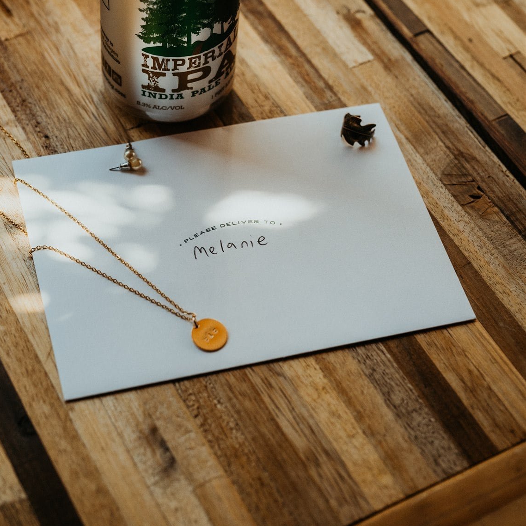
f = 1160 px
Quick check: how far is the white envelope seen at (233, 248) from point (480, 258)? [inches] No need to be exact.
approximately 5 inches
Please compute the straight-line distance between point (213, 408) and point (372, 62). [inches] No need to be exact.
approximately 9 inches
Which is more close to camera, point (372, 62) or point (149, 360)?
point (149, 360)
